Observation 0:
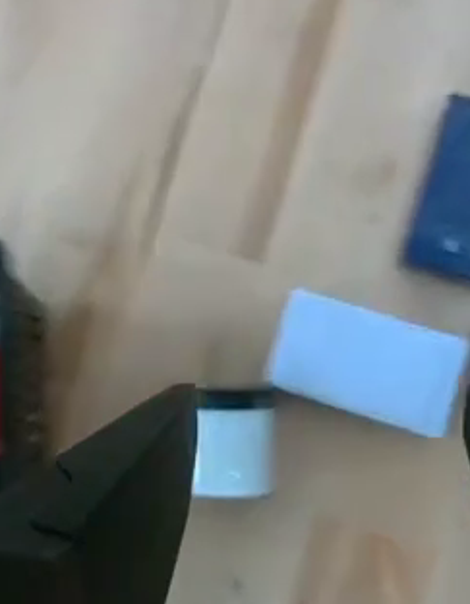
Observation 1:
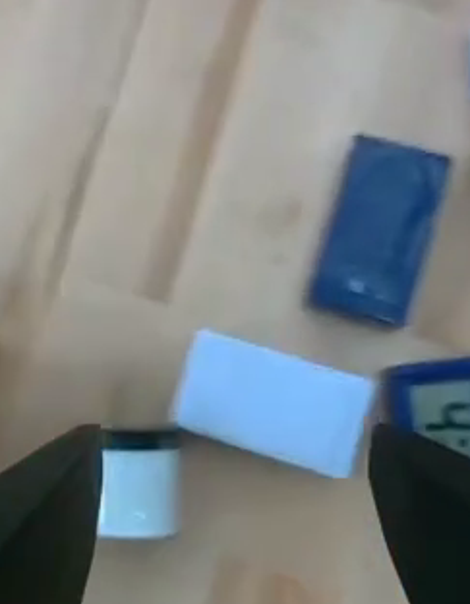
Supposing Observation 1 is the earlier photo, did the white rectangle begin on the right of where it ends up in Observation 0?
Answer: No.
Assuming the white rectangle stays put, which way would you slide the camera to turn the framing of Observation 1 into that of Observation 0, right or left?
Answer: Left.
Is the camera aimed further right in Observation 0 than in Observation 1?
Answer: No.
